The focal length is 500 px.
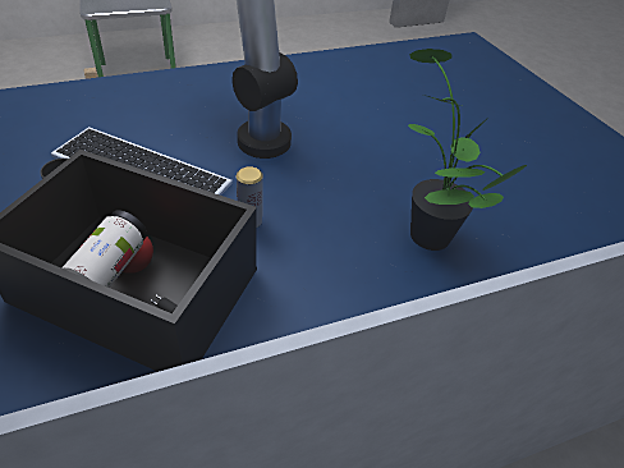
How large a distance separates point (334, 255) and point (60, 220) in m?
0.540

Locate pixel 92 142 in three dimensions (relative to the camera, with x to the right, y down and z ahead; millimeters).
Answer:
(-546, -228, 1203)

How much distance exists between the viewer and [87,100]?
4.470 ft

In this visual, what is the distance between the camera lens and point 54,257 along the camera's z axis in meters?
0.958

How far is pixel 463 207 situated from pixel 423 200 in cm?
7.7

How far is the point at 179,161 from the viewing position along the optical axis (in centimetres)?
118.1

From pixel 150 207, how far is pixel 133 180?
0.212 feet

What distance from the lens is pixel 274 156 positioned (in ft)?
4.048

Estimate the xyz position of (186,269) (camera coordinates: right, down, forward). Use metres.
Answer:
(-0.246, 0.067, 0.972)

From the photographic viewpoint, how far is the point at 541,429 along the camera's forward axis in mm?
1317

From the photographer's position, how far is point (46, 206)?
890mm

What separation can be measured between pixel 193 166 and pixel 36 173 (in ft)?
1.203

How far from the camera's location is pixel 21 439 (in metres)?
0.521

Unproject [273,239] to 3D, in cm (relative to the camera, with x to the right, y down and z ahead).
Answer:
(-8.3, 1.0, 104.7)

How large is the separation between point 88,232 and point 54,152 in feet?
0.962

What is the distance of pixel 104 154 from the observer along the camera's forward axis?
117.6 centimetres

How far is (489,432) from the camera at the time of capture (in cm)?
116.4
